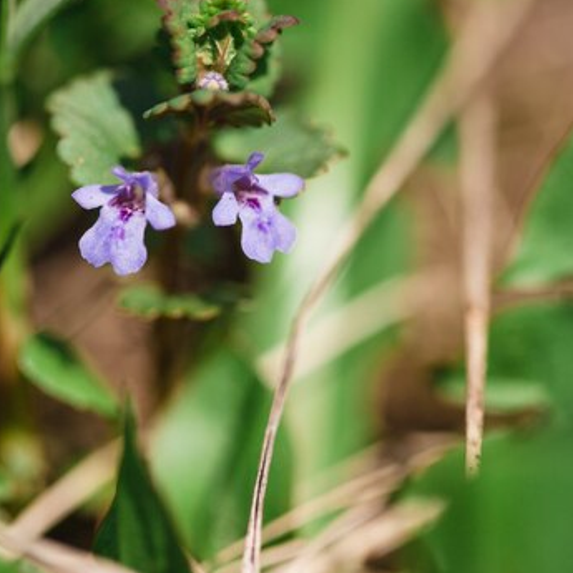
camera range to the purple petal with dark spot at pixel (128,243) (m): 0.24
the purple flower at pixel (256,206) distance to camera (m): 0.24
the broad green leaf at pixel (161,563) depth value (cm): 24
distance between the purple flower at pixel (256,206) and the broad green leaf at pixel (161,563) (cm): 5
